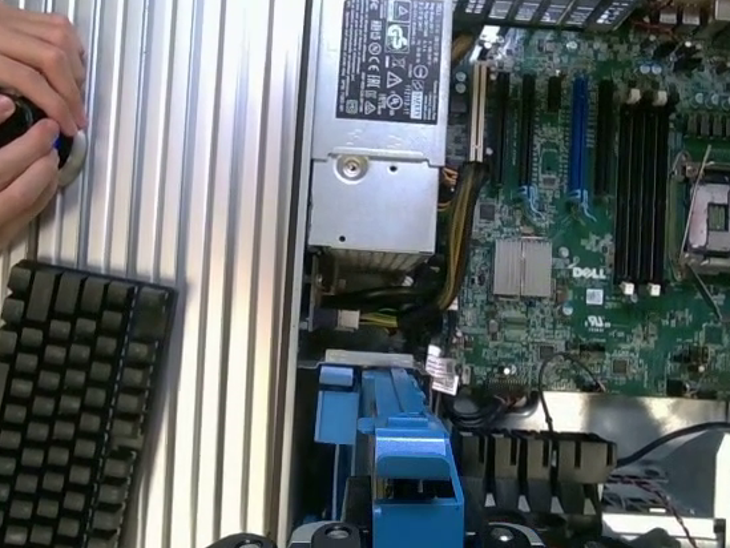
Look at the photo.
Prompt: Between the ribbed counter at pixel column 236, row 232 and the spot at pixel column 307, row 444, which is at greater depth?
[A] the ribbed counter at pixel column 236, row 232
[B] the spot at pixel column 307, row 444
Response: [A] the ribbed counter at pixel column 236, row 232

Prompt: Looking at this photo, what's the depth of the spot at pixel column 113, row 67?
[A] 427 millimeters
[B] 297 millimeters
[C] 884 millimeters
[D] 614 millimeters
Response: [A] 427 millimeters

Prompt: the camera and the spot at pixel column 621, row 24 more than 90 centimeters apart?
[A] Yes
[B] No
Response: [B] No

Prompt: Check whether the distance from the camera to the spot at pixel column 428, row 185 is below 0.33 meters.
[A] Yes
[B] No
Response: [A] Yes

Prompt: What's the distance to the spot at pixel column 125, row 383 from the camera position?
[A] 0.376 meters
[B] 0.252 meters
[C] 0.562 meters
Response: [A] 0.376 meters

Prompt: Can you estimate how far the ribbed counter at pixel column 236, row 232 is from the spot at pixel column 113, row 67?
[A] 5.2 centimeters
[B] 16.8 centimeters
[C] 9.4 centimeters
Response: [B] 16.8 centimeters

